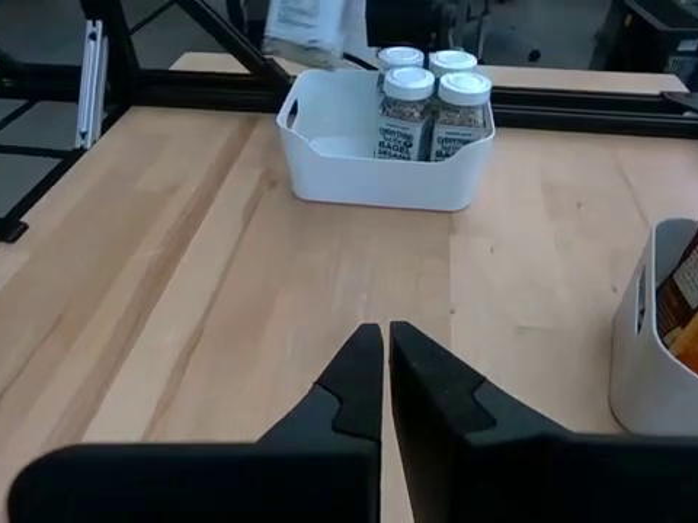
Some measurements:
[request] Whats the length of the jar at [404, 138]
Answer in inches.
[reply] 3.2 inches.
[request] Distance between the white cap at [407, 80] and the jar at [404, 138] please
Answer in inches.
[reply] 2.0 inches.
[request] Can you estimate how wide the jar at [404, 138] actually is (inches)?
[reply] 1.8 inches.
